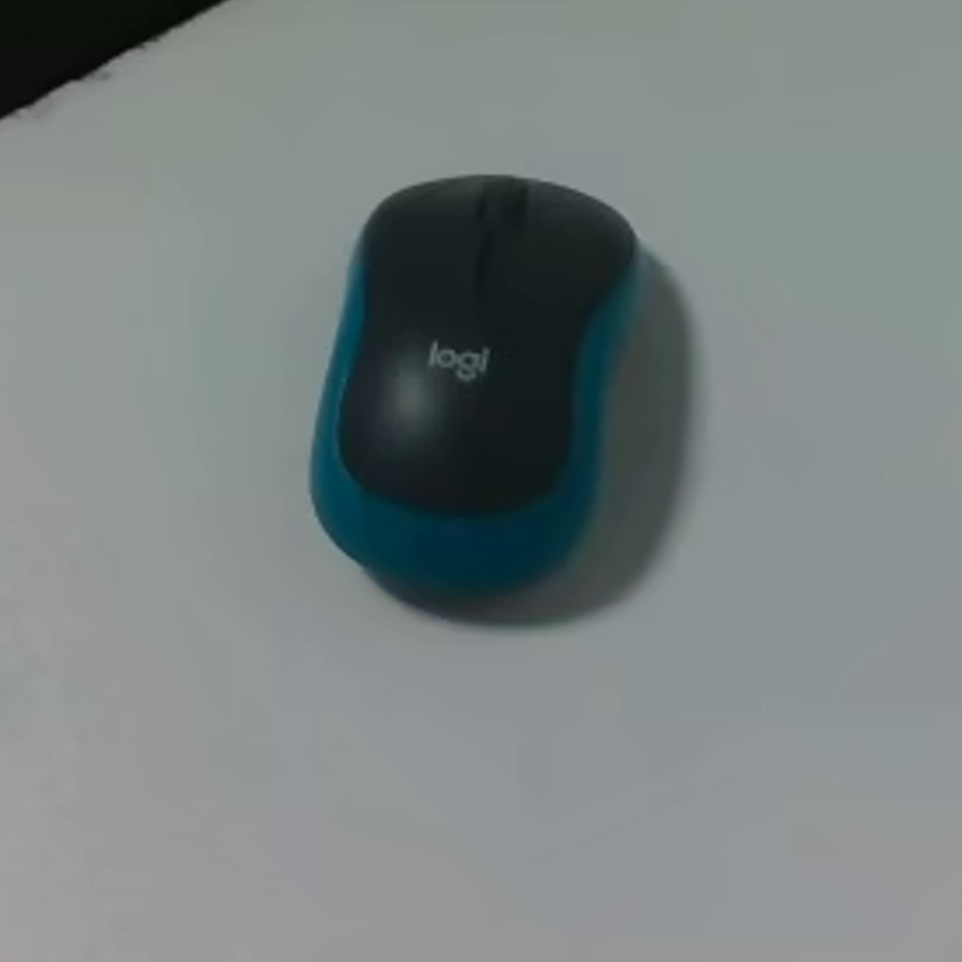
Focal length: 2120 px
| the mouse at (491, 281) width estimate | 2.0 inches |
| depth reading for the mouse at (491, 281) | 15.8 inches |
